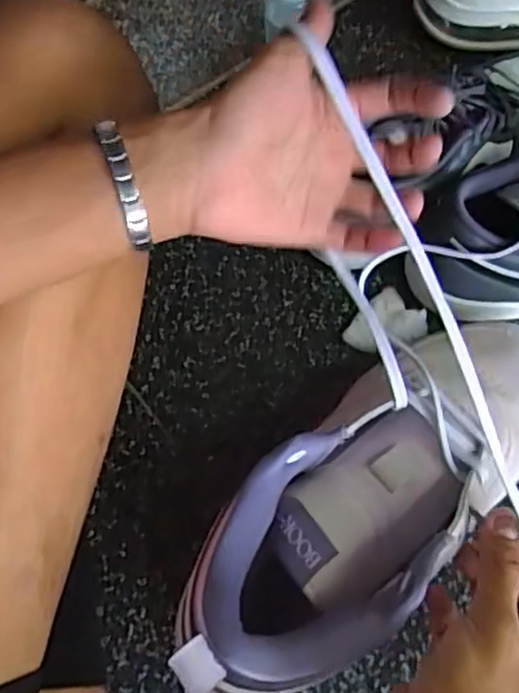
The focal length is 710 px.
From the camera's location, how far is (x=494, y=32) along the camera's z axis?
1.936ft

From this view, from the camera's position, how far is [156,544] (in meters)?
0.48

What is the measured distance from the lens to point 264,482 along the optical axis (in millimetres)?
373

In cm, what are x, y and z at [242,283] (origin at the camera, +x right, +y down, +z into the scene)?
(-1.2, -4.8, 53.6)

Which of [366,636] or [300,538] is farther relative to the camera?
[300,538]

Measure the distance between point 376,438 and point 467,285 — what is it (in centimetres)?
13.2

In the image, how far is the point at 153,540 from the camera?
47.9 centimetres

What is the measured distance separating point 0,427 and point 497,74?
439 millimetres

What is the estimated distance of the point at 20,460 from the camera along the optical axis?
1.221 ft

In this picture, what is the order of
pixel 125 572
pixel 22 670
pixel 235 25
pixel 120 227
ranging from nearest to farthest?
pixel 120 227 → pixel 22 670 → pixel 125 572 → pixel 235 25

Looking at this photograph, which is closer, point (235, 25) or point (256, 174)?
point (256, 174)

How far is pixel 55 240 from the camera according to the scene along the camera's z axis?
0.32 m

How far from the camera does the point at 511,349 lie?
45.9 centimetres

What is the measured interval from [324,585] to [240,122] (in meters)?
0.24

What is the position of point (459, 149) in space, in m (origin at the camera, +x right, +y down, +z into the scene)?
(0.135, -0.133, 0.456)

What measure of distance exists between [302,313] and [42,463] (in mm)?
222

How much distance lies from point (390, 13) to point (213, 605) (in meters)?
0.58

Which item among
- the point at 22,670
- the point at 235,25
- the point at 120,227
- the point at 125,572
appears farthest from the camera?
the point at 235,25

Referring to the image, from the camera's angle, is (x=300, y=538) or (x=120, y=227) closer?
(x=120, y=227)

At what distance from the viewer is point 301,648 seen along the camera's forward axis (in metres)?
0.35

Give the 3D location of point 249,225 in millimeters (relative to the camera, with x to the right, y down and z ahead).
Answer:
(-5, -60, 348)

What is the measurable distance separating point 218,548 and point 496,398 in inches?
7.61

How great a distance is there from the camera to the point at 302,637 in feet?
1.17
